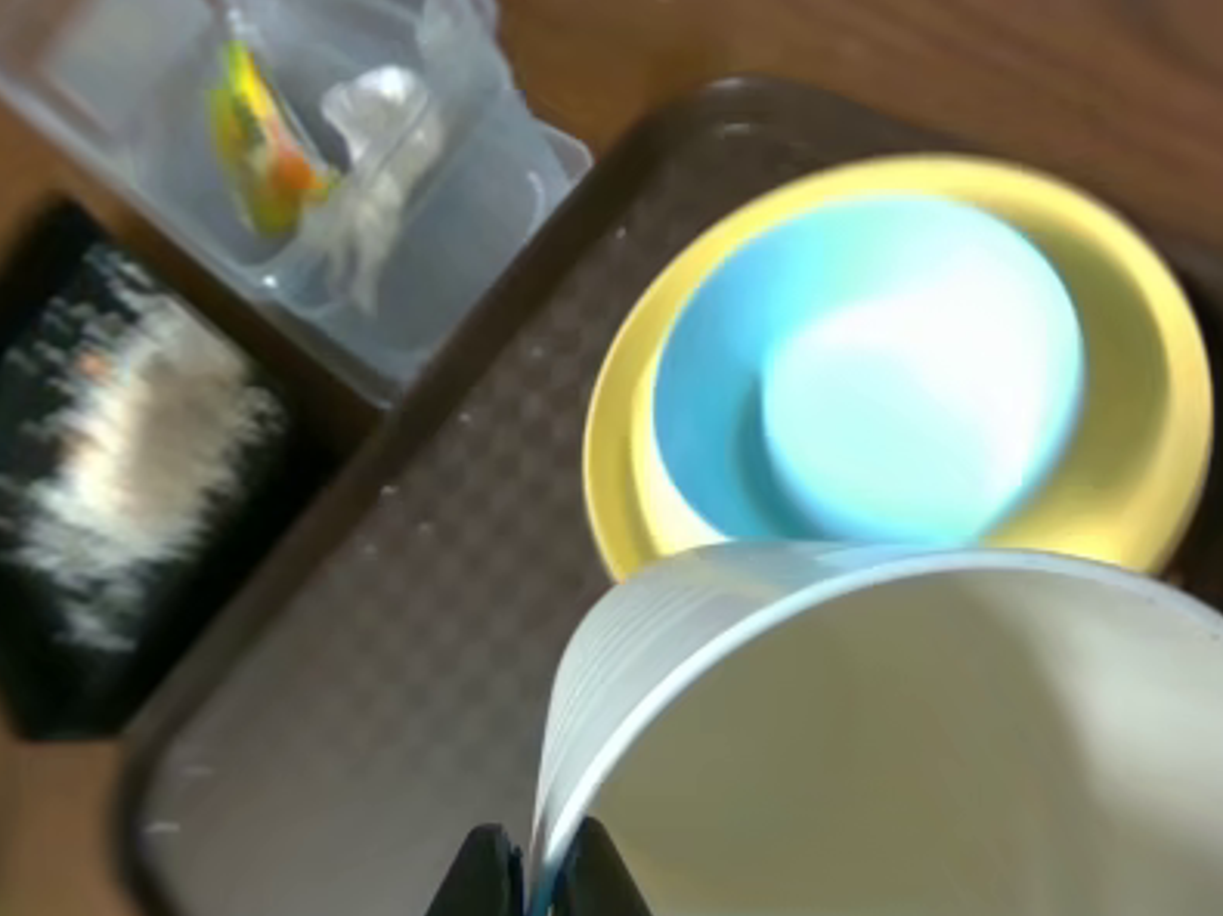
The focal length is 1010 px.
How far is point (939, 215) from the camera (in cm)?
29.0
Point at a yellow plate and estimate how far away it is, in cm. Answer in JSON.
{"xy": [1106, 512], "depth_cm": 28.6}
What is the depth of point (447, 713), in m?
0.37
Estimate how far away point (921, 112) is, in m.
0.36
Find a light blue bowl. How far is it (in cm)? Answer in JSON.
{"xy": [874, 348], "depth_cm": 32.6}
